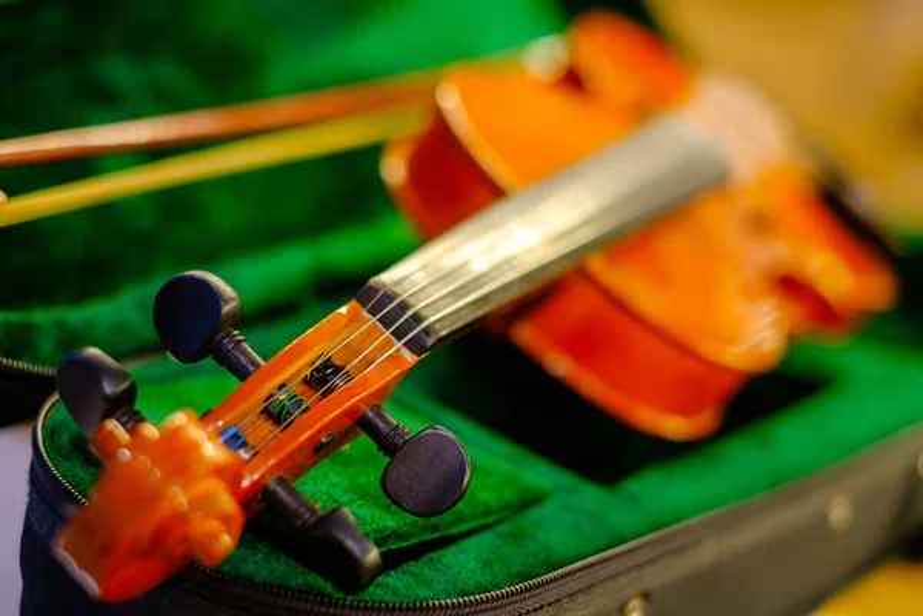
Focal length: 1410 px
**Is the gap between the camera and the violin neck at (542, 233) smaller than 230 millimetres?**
No.

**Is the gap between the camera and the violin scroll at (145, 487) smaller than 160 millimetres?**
No.

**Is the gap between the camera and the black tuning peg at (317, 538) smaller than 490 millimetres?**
Yes.

